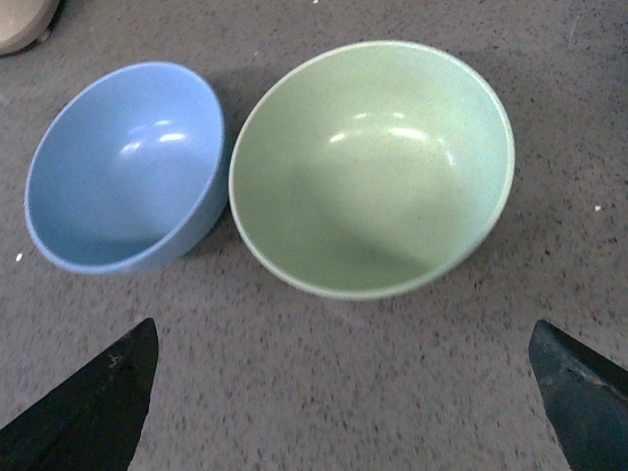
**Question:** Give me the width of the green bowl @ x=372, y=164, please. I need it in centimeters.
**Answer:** roughly 13.2cm

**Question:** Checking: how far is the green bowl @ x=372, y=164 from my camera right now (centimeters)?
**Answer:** It's 26.9cm away.

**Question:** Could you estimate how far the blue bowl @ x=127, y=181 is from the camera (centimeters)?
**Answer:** Its depth is about 31.2cm.

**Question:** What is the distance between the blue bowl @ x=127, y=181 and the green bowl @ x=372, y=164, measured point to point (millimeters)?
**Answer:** Approximately 167mm.

